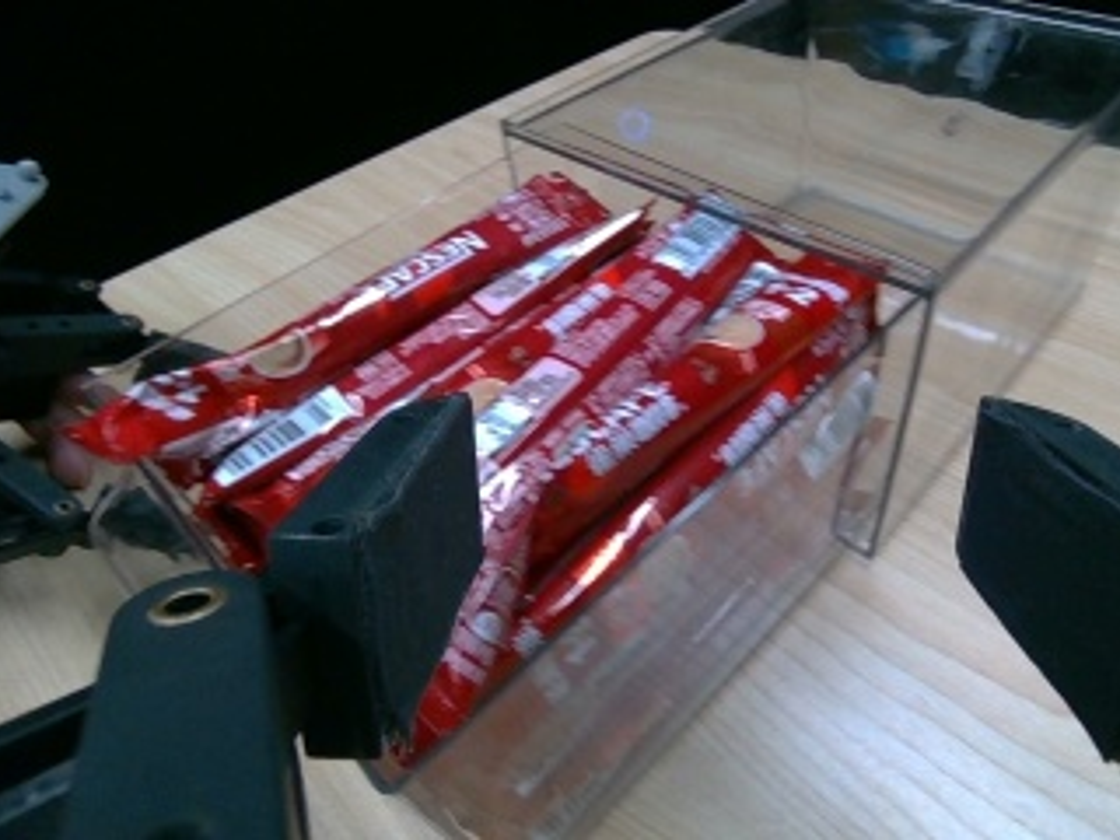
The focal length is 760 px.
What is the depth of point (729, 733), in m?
0.22
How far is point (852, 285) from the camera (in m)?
0.19
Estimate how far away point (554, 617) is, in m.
0.14
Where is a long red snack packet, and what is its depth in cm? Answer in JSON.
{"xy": [264, 376], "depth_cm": 18.3}
